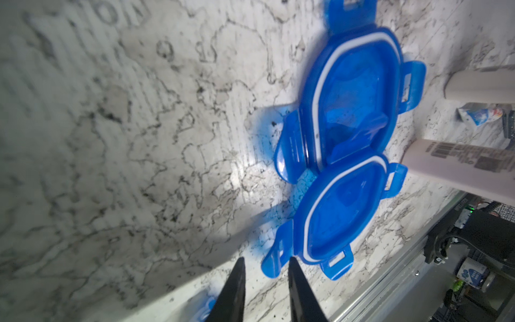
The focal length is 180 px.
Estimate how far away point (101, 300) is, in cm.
7.1
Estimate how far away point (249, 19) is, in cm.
6.6
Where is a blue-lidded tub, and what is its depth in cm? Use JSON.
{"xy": [338, 130], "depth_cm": 10.1}
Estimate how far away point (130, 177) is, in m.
0.06
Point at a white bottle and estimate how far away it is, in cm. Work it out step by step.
Pixel: (474, 169)
Edge pixels: (456, 188), (470, 145)
Span in the image = sqrt((470 - 456)^2 + (188 - 145)^2) = 45 px
Physical span: about 3.4 cm
Depth = focal length * physical span / span in the image = 180 * 3.4 / 45 = 13.6 cm
